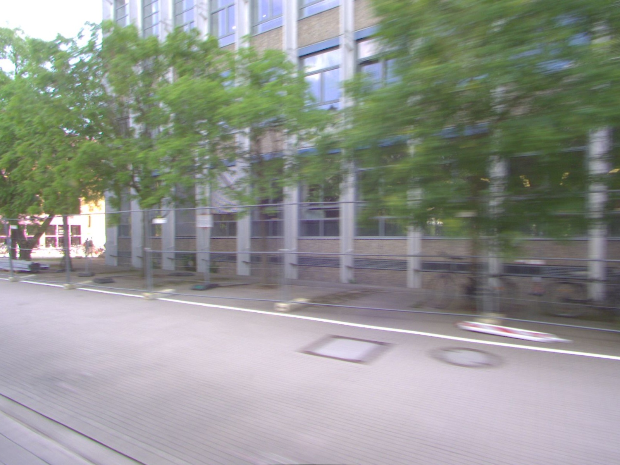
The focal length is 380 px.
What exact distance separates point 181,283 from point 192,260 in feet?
30.3

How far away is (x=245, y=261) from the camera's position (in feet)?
59.2

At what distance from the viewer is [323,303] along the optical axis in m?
6.85

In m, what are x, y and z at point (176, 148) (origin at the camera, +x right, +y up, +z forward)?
(-3.15, 1.89, 8.99)

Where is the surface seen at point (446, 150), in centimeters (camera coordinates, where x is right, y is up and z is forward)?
(190, 109, 534)

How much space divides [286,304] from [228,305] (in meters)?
1.38

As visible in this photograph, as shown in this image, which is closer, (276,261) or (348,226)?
(348,226)

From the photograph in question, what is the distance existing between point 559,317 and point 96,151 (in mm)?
10917

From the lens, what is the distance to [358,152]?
6.77 meters

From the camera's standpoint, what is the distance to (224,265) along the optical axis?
62.5ft

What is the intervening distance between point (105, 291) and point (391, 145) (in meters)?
7.85

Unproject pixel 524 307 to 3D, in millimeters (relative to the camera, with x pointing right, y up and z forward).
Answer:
(4495, -1506, 7955)

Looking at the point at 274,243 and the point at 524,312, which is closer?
the point at 524,312

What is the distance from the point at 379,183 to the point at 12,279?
40.6 feet

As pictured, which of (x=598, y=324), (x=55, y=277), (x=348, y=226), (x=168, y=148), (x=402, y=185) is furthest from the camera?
(x=348, y=226)

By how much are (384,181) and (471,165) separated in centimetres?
164

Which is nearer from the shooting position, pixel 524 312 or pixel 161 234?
pixel 524 312

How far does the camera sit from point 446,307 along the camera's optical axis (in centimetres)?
795

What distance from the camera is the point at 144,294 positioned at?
861 cm

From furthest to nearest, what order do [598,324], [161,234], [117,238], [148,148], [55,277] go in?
[117,238] > [161,234] > [55,277] > [148,148] > [598,324]

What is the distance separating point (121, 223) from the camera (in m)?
10.5

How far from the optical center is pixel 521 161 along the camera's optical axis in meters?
5.88

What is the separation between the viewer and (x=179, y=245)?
68.3 ft
